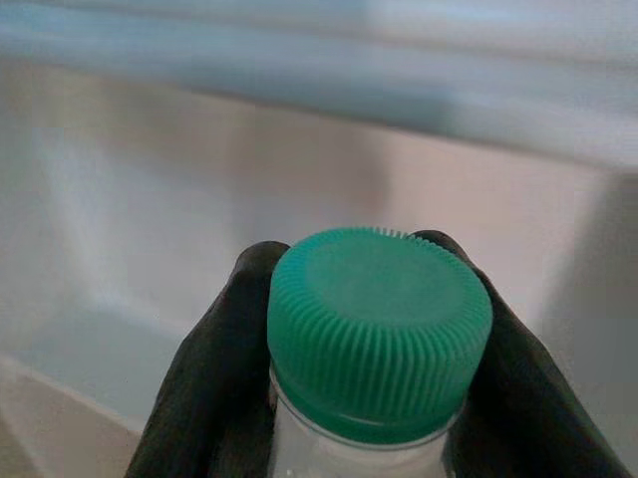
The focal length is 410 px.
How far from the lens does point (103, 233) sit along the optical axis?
24.3cm

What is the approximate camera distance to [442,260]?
69 mm

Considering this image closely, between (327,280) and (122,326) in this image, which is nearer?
(327,280)

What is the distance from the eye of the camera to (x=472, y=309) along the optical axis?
0.202 feet

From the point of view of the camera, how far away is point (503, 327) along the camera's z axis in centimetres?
6.4

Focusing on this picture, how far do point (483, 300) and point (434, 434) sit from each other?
2.2 centimetres

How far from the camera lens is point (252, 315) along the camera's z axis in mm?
64

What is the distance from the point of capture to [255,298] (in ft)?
0.218

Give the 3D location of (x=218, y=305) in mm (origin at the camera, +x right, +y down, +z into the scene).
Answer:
(-17, 12, 66)

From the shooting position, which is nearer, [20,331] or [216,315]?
[216,315]

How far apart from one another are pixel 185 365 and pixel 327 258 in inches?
1.07

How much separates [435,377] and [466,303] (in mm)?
13

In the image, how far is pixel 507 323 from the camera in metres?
0.065

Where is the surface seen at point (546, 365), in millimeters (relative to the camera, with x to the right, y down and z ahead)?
(34, 20, 60)

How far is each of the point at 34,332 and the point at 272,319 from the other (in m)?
0.264

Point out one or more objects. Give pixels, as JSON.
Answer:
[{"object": "clear bottle", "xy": [370, 438]}]

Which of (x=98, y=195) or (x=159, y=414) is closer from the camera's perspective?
(x=159, y=414)

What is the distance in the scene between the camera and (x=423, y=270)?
0.067m
